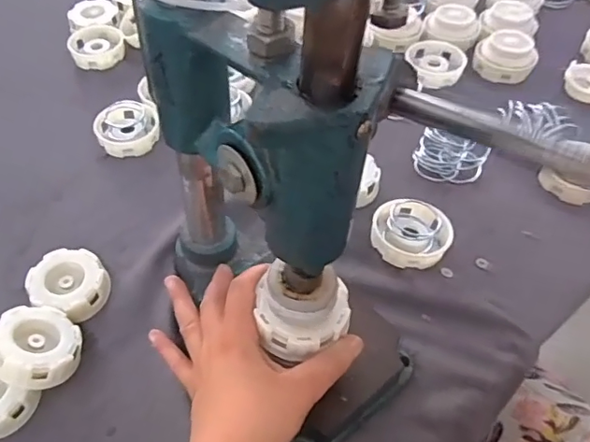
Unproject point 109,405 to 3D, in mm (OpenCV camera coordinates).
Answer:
(-138, 137, 366)

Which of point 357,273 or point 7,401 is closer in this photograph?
point 7,401

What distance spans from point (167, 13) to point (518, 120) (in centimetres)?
40.6

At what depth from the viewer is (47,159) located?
53.5 centimetres

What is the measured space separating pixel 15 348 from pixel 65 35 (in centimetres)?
48.1

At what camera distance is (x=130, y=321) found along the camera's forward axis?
0.41 m

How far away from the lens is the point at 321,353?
12.71 inches

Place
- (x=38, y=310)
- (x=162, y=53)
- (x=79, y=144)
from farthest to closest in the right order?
(x=79, y=144)
(x=38, y=310)
(x=162, y=53)

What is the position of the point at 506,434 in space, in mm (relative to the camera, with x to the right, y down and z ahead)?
(215, 220, 546)

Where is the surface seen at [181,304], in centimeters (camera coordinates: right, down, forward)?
(-8.2, 6.0, 36.6)

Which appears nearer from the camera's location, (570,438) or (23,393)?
(23,393)

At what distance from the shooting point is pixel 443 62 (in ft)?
2.17

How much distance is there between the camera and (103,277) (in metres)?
0.42

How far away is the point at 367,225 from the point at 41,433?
32.0 cm

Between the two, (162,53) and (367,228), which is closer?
(162,53)

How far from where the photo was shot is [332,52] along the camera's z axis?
195 millimetres

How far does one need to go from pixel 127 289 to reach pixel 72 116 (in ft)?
0.86

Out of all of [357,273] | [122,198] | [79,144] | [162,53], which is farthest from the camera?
[79,144]

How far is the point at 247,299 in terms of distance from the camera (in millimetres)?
335

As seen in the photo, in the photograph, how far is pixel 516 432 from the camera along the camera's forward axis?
54.2cm

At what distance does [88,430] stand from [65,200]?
238mm

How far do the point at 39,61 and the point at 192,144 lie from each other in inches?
17.30

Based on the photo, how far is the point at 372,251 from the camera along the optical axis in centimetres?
47.1
